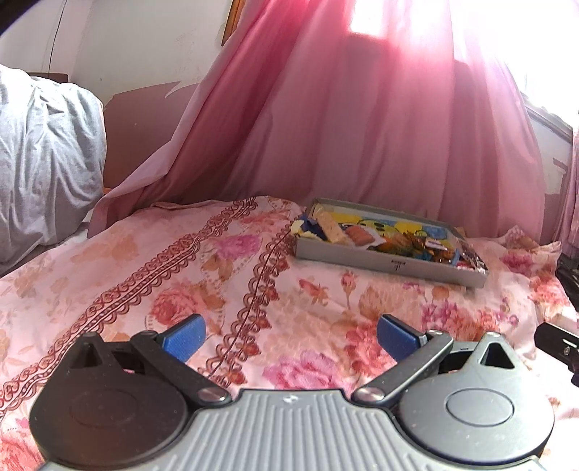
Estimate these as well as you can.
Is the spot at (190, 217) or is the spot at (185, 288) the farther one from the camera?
The spot at (190, 217)
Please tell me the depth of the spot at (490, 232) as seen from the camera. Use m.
0.579 m
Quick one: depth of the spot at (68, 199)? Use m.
0.385 m
